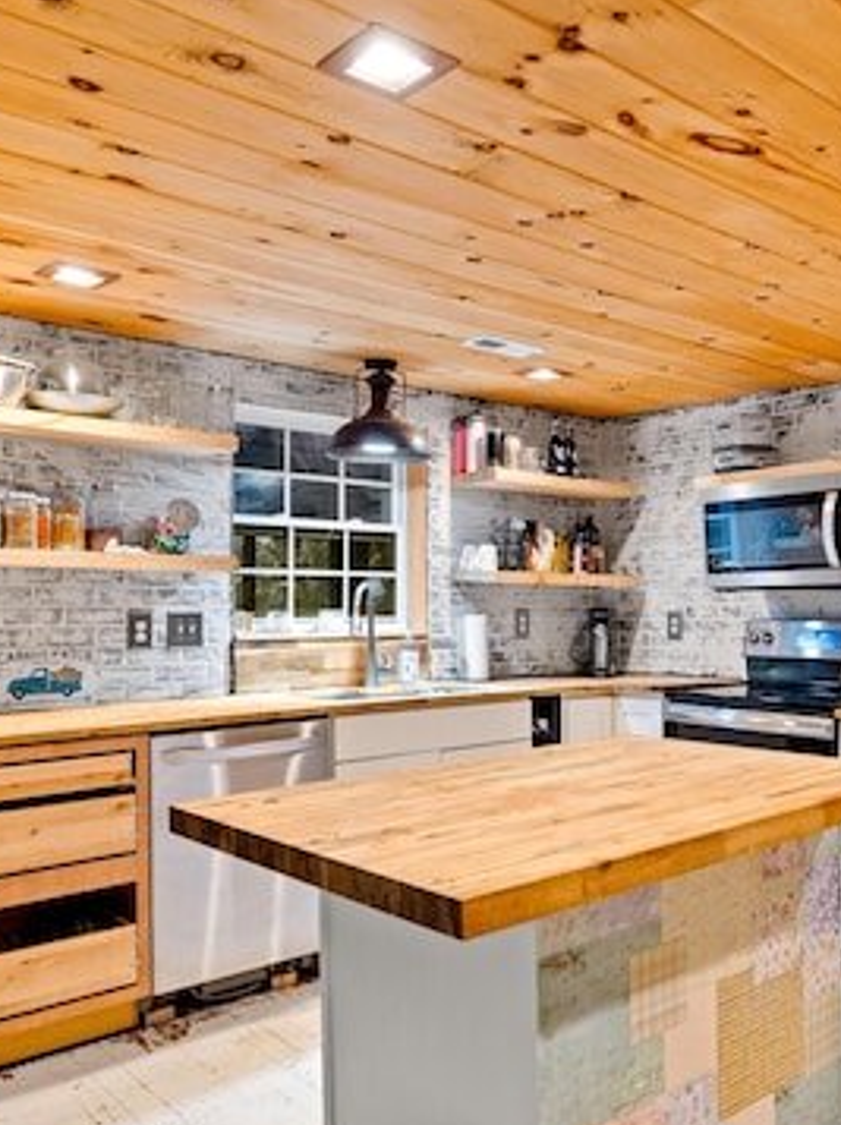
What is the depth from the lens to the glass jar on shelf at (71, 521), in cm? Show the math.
Edge pixels: (68, 486), (67, 549)
True span across the line of sight ≈ 23.3 cm
Apparent span = √((68 - 67)² + (549 - 486)²) = 63 px
Focal length ≈ 1060 px
Distance = focal length · true span / apparent span = 1060 · 23.3 / 63 = 392.0 cm
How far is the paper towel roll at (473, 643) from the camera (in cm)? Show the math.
Edge pixels: (472, 613), (474, 681)
True span across the line of sight ≈ 33.9 cm
Apparent span = √((474 - 472)² + (681 - 613)²) = 68 px
Distance = focal length · true span / apparent span = 1060 · 33.9 / 68 = 528.4 cm
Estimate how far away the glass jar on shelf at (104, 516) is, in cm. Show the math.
Edge pixels: (103, 483), (103, 550)
True span across the line of sight ≈ 26.3 cm
Apparent span = 550 - 483 = 67 px
Distance = focal length · true span / apparent span = 1060 · 26.3 / 67 = 416.1 cm
